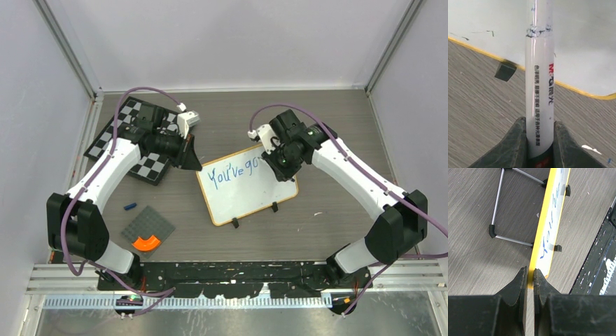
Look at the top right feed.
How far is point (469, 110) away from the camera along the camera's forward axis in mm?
316

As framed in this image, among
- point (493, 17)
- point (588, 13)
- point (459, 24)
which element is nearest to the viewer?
point (588, 13)

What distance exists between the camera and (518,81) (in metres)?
0.298

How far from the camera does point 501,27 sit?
190 millimetres

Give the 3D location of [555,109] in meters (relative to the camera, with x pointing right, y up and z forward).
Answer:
(0.025, -0.027, 0.314)

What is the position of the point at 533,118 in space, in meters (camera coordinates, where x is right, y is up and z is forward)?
(0.001, -0.012, 0.107)

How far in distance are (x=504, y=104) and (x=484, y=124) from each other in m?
0.034

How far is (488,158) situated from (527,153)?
21 millimetres

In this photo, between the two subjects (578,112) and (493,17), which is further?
(578,112)

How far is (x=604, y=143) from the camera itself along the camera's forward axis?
33.4 centimetres

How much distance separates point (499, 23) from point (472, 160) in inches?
8.45

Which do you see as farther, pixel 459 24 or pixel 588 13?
pixel 459 24

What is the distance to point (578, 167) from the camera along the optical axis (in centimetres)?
8.4

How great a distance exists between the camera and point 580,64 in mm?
202

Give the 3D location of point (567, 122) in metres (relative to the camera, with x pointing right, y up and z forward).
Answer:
(0.038, -0.042, 0.321)

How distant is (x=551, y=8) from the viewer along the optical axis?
96mm

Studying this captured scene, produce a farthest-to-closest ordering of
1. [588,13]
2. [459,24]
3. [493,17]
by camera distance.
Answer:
[459,24] > [493,17] > [588,13]

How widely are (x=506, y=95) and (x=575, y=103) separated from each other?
0.072 meters

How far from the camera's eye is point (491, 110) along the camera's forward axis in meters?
0.316

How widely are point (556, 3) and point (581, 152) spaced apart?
7.1 centimetres

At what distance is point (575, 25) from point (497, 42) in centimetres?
8.4

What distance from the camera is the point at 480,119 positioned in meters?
0.321
